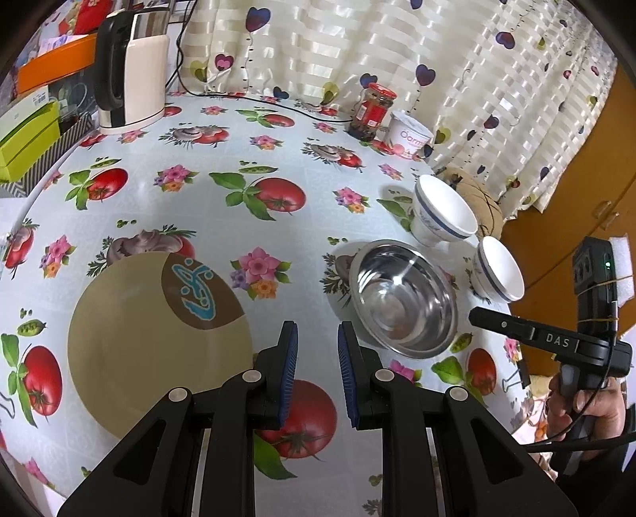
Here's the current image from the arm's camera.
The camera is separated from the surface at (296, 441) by 15.6 cm.
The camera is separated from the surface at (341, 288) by 25.0 cm.
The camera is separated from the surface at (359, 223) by 31.7 cm.
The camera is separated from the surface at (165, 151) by 28.6 cm.
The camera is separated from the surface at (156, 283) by 16.2 cm.
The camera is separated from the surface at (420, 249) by 33.3 cm.
